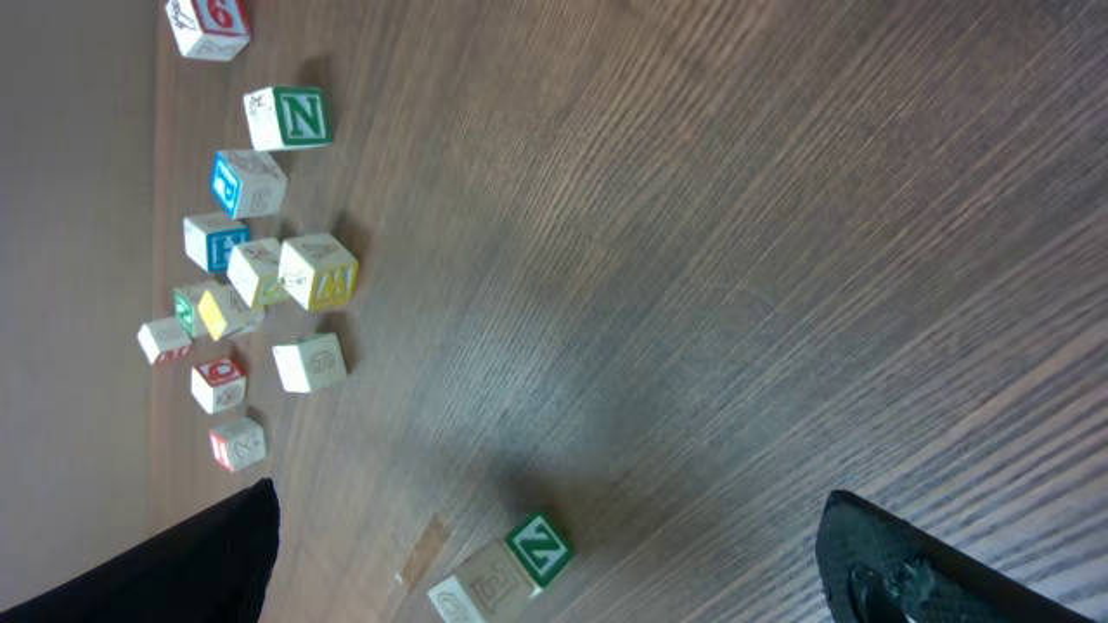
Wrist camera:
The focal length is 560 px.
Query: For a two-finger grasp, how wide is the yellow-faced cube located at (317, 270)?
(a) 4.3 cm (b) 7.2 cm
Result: (a) 4.3 cm
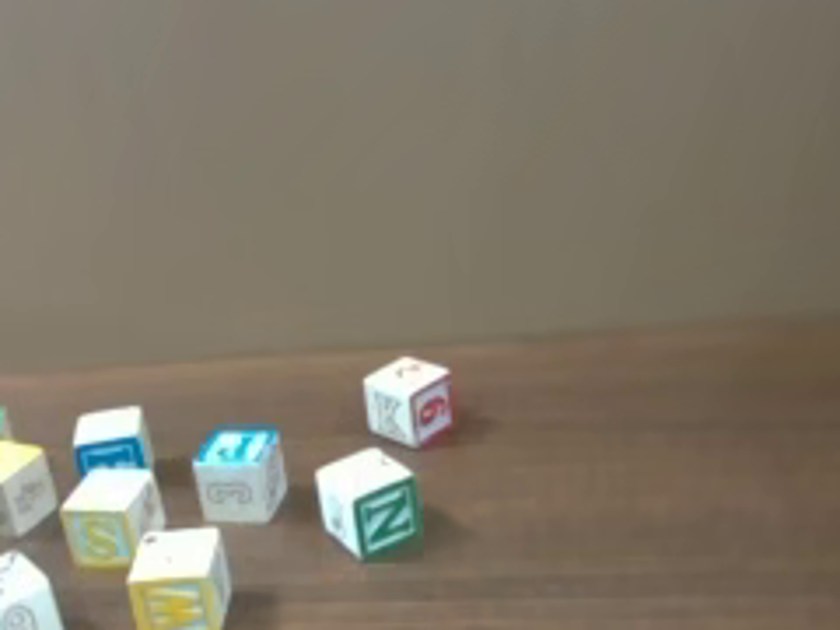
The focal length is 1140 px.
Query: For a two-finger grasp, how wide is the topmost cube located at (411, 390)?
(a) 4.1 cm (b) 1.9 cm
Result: (a) 4.1 cm
